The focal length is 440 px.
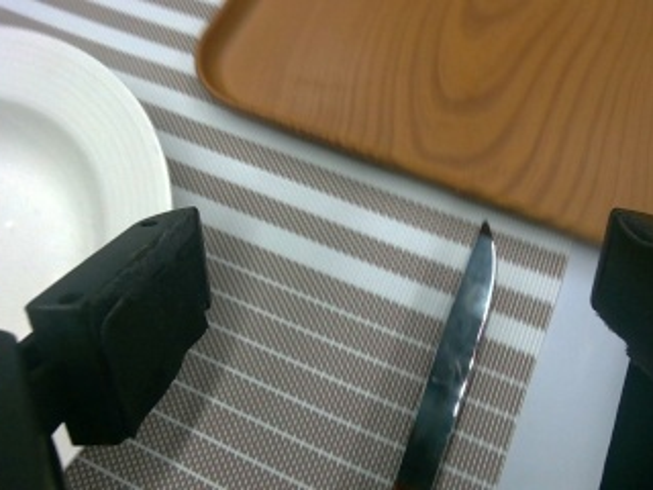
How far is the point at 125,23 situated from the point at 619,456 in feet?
0.98

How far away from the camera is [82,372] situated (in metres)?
0.07

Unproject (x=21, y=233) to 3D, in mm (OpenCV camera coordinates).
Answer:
(-127, -5, 196)

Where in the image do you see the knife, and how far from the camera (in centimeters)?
(451, 368), 16.0 centimeters

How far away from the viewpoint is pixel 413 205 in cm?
18.9

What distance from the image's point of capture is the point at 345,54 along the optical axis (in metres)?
0.22

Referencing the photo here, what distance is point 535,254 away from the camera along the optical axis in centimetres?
17.5

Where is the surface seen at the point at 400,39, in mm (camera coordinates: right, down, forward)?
(37, -102, 217)

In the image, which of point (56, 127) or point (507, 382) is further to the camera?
point (56, 127)

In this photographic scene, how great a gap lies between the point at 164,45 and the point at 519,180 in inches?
7.42

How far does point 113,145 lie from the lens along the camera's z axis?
179mm

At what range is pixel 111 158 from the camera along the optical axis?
179 millimetres

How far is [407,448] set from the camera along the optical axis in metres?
0.15

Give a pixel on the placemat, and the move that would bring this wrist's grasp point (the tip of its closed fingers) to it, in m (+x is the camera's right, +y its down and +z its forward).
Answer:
[345, 337], offset (-0.013, 0.030, 0.061)

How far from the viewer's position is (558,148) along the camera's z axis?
0.616 feet

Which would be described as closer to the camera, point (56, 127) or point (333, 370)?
point (333, 370)

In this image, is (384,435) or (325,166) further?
(325,166)

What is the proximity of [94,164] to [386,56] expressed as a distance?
0.455 ft

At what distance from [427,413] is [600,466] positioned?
2.50 inches
